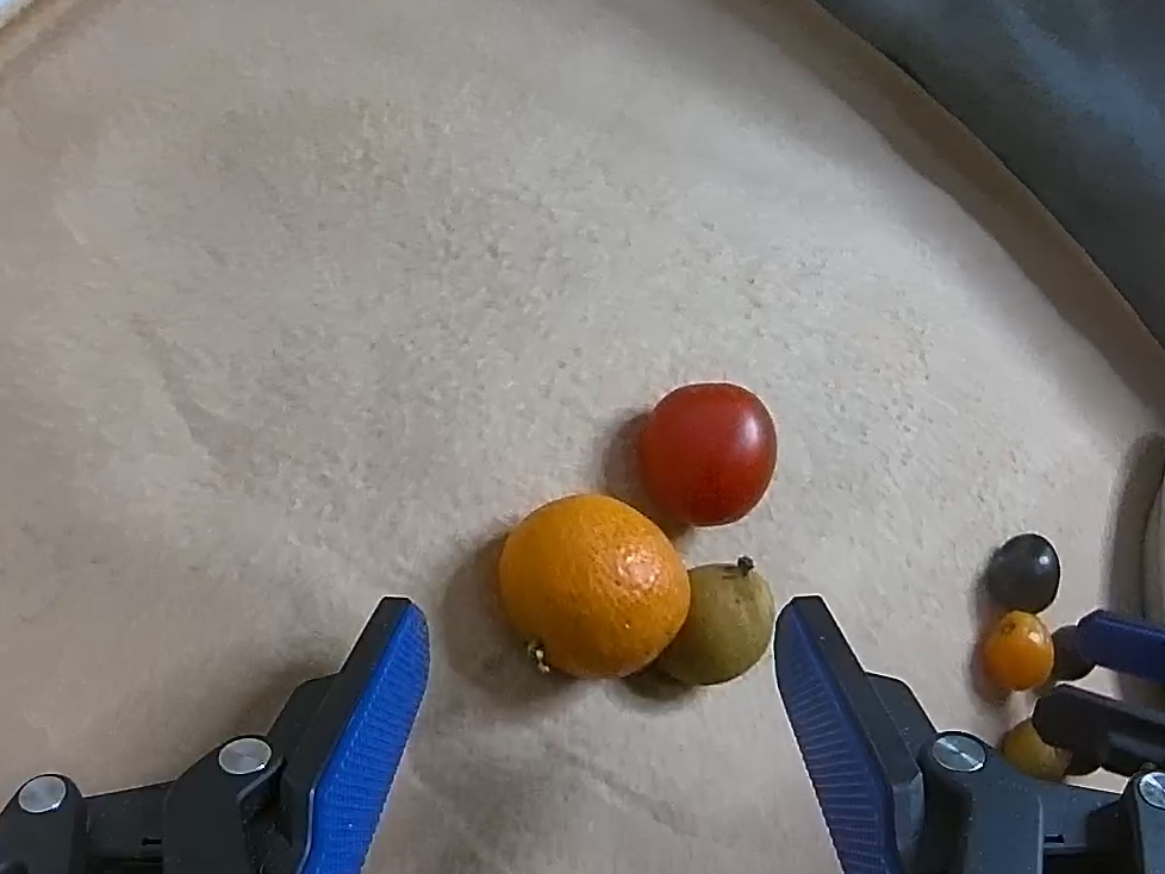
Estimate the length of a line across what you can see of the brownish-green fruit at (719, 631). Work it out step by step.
Actual span: about 3.0 cm
Edge pixels: (699, 686), (748, 558)
Apparent span = sqrt((748 - 699)^2 + (686 - 558)^2) = 137 px
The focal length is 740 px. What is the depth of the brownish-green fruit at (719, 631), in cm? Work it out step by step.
Depth = focal length * actual span / apparent span = 740 * 3.0 / 137 = 16.2 cm
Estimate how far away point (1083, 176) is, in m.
0.248
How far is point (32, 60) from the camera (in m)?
0.127
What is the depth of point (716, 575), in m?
0.155
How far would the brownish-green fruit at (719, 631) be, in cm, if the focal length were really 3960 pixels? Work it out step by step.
Depth = focal length * actual span / apparent span = 3960 * 3.0 / 137 = 86.7 cm
